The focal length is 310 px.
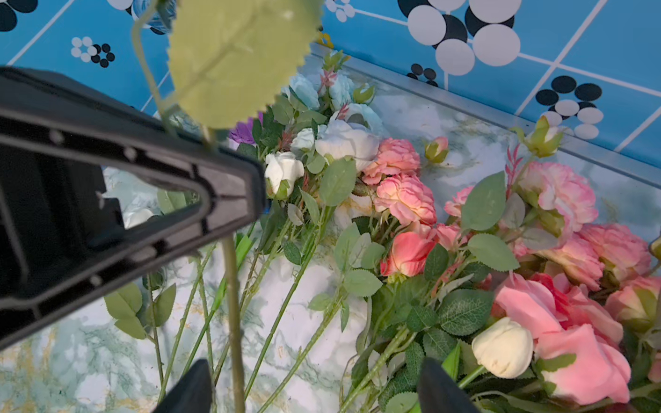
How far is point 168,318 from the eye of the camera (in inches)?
15.97

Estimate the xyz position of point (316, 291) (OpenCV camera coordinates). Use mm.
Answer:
(-18, 99, 394)

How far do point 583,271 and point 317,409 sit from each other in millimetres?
296

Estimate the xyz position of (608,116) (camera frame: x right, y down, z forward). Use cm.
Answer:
(33.4, -10.2, 40.4)

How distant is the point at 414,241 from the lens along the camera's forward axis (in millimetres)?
344

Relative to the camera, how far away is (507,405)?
0.928ft

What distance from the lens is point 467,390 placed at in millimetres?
294

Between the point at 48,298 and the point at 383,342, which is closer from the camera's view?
the point at 48,298

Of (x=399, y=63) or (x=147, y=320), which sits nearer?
(x=147, y=320)

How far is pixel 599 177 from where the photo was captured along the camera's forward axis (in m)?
0.403

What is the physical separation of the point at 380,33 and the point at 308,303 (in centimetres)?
38.8

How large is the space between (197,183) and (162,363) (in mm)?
398

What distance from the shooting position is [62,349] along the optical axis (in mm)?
408

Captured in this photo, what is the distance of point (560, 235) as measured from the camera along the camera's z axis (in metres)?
0.299

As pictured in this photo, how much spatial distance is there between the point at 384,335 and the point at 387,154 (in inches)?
7.53

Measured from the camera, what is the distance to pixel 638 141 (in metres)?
0.409

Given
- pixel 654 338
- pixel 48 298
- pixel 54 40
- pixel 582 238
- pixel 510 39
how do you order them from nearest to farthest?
pixel 48 298, pixel 654 338, pixel 582 238, pixel 510 39, pixel 54 40

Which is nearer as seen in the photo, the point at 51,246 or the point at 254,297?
the point at 51,246

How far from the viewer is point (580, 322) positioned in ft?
0.948

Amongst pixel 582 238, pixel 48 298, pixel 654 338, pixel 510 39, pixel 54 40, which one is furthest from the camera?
pixel 54 40

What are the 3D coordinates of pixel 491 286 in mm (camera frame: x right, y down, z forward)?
(156, 73, 324)

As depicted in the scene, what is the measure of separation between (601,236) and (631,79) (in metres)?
0.167

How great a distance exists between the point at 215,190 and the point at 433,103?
1.508 ft
